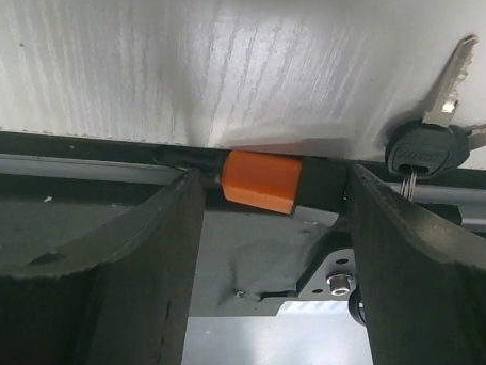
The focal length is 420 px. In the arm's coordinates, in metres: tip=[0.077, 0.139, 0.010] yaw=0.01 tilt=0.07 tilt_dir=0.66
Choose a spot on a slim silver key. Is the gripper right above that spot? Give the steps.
Slim silver key: pixel (441, 111)
Where the gripper would land: (274, 172)
Error right in the picture ~ 0.055 m
Error up in the picture ~ 0.024 m
Picture right, in the arm's axes = (cos(yaw), sin(yaw)) = (cos(0.01), sin(0.01)) = (1.000, 0.010)
Picture up, in the arm's axes = (-sin(yaw), cos(yaw)) = (-0.010, 1.000)
Move = error right * picture right + error up * picture up = 0.055 * (1.000, 0.010) + 0.024 * (-0.010, 1.000) = (0.055, 0.025) m
Target = tip + move = (0.077, 0.139) + (0.055, 0.025) = (0.132, 0.164) m
Distance to move = sqrt(0.055**2 + 0.025**2) = 0.060 m
Lined up (within 0.02 m)? 0.060 >= 0.02, so no
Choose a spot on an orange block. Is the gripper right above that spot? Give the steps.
Orange block: pixel (261, 180)
Where the gripper would land: (274, 172)
Error right in the picture ~ -0.005 m
Error up in the picture ~ 0.004 m
Picture right, in the arm's axes = (cos(yaw), sin(yaw)) = (cos(0.01), sin(0.01)) = (1.000, 0.010)
Picture up, in the arm's axes = (-sin(yaw), cos(yaw)) = (-0.010, 1.000)
Move = error right * picture right + error up * picture up = -0.005 * (1.000, 0.010) + 0.004 * (-0.010, 1.000) = (-0.005, 0.004) m
Target = tip + move = (0.077, 0.139) + (-0.005, 0.004) = (0.072, 0.143) m
Distance to move = sqrt((-0.005)**2 + 0.004**2) = 0.006 m
Lined up (within 0.02 m)? 0.006 < 0.02, so yes
